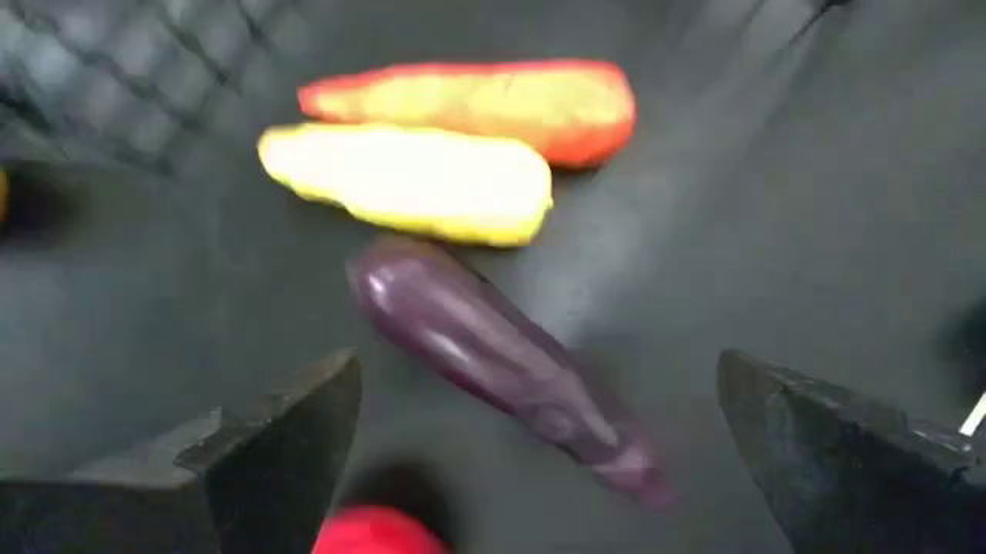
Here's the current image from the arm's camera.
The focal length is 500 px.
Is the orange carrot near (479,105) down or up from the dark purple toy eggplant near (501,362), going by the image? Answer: up
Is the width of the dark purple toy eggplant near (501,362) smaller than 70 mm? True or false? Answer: true
